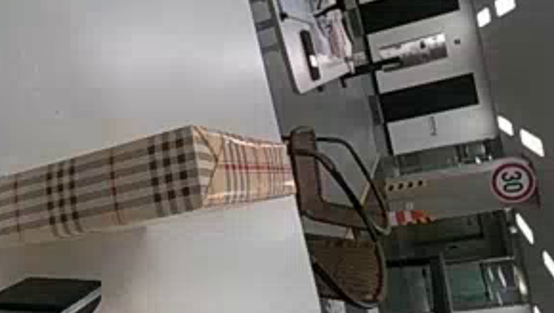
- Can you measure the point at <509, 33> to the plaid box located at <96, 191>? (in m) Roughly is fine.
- 7.7 meters
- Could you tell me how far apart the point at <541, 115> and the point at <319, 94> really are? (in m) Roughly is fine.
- 3.5 meters
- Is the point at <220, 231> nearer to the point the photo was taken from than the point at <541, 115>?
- yes
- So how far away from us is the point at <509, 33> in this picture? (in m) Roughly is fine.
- 6.5 meters
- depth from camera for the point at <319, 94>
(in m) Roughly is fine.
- 4.8 meters
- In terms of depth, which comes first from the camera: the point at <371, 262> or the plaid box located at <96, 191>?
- the plaid box located at <96, 191>
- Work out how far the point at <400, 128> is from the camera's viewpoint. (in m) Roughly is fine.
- 9.6 meters
